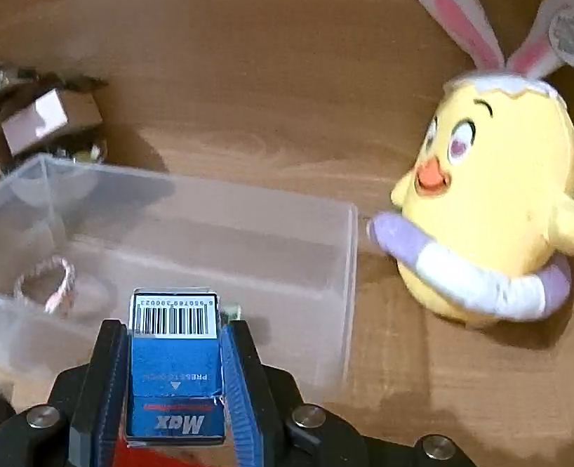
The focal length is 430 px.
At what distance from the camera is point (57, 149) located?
35.4cm

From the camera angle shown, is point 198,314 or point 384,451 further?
point 198,314

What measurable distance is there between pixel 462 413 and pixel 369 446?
204 mm

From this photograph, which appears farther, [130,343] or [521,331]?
[521,331]

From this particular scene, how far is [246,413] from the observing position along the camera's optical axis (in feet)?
0.271

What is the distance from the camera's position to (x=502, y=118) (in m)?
0.244

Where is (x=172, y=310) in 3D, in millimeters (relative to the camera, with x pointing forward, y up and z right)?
(123, -23, -33)

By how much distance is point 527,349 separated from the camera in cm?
29.6

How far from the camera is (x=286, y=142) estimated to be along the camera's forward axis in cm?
39.8

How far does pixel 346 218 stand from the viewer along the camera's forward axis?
29.6 centimetres

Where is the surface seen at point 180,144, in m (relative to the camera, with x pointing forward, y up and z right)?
(0.408, 0.087, -0.102)

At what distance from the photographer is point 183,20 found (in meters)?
0.345

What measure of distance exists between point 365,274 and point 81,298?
224mm

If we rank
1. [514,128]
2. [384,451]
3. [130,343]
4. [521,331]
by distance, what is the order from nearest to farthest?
[384,451]
[130,343]
[514,128]
[521,331]

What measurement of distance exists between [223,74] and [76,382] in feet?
1.104

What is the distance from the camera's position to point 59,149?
353 mm

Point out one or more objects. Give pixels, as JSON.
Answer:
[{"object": "clear bin", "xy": [136, 254]}]

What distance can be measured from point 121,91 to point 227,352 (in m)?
0.355
